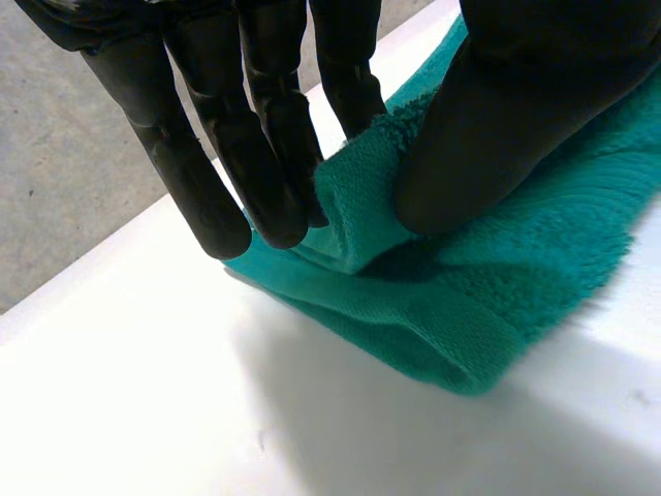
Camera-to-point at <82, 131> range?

53 cm

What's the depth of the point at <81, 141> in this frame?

53 cm

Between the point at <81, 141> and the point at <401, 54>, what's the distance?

47 cm

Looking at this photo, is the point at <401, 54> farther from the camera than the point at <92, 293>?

yes

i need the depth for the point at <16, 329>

47 cm

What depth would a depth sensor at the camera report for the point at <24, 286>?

53 cm

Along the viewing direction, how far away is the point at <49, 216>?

53 cm

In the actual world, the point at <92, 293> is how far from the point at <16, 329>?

10 cm

